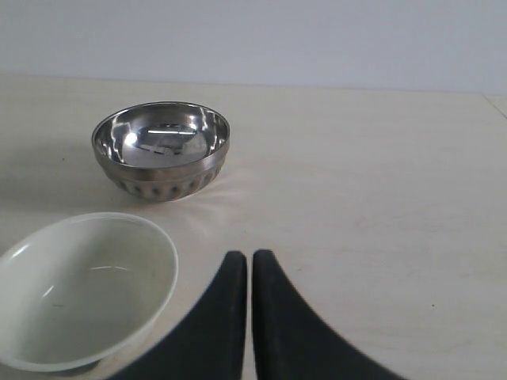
Query: From the fingertips, how would one move along the gripper's axes to arrive at the White ceramic bowl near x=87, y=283? Use centimeters. Return JSON. Count left and up and forward as positive.
Result: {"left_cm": 12.9, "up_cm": -11.8, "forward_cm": 16.3}
